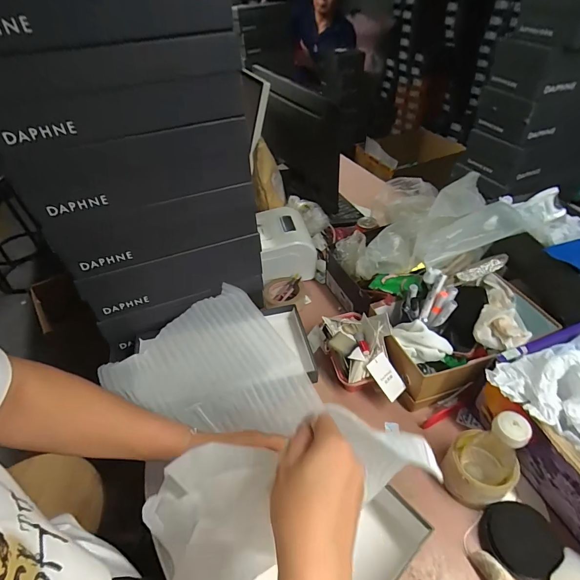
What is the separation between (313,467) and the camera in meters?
0.256

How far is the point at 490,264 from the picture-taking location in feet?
2.482

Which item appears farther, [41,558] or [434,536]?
[434,536]

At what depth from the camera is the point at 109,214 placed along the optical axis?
486 millimetres

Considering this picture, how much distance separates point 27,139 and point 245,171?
0.876 feet

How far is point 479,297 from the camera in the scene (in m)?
0.780

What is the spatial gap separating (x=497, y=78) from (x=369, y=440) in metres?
0.884

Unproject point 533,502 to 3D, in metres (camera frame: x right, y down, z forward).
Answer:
(0.366, 0.319, 0.533)

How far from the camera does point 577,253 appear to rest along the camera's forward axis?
2.076ft

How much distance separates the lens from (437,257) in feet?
2.242

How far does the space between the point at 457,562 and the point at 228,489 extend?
0.383 metres

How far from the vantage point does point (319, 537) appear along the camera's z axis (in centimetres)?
22.1

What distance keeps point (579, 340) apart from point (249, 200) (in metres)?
0.577

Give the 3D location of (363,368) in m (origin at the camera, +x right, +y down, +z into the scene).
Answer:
(0.131, 0.138, 0.627)

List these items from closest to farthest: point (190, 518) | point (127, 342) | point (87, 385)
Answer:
point (190, 518)
point (87, 385)
point (127, 342)

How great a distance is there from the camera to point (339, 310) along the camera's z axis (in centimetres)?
85.7

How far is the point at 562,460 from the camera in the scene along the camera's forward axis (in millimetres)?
472

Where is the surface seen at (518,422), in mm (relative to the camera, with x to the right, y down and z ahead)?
(283, 164, 440)

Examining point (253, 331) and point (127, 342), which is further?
point (127, 342)

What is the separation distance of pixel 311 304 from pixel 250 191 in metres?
0.412

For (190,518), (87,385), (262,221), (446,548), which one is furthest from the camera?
(262,221)

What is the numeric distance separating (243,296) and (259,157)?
0.460m

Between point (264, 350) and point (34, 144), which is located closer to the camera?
point (34, 144)
